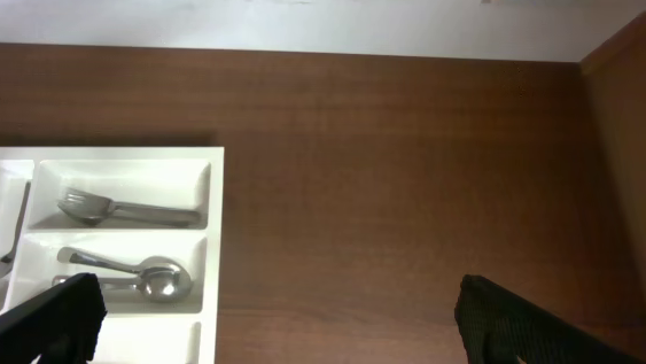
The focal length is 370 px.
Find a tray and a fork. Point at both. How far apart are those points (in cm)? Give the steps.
Tray: pixel (160, 176), depth ≈ 54.7 cm
Fork: pixel (86, 207), depth ≈ 53.2 cm
Offset in the image plane ≈ 11.0 cm
Depth offset = 54.7 − 53.2 = 1.5 cm
Distance = √(offset in the image plane² + depth offset²) = √(11.0² + 1.5²) = 11.1 cm
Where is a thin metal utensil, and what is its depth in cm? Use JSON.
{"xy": [5, 264], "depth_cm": 51.2}
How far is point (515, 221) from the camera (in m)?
0.543
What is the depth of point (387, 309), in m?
0.498
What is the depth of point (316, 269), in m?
0.516
